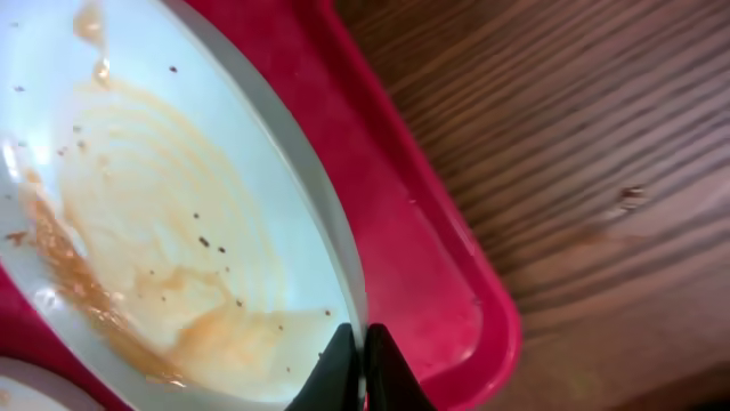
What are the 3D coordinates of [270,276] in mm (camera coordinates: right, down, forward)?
(-31, 25, 126)

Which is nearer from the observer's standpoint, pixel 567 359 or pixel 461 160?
pixel 461 160

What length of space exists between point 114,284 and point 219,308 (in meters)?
0.05

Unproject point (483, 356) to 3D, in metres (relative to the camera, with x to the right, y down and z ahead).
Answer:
(0.062, 0.078, 0.189)

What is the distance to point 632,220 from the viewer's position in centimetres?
16.6

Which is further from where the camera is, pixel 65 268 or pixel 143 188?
pixel 65 268

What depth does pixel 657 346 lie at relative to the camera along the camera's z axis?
186 millimetres

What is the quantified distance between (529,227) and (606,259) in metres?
0.04

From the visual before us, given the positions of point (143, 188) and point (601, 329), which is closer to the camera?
point (143, 188)

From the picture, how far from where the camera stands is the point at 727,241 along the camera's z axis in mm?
167

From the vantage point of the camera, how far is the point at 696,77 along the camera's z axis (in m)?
0.15

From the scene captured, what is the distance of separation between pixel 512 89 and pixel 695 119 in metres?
0.08

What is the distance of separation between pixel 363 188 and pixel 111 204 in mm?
99

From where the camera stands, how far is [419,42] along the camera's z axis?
15.0 centimetres

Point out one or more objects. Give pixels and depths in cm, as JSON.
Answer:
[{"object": "smeared pale round plate", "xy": [161, 230], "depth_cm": 13.3}]

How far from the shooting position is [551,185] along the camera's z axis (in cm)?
16.4

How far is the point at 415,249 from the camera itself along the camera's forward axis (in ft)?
0.58

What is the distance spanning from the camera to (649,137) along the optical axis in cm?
15.5
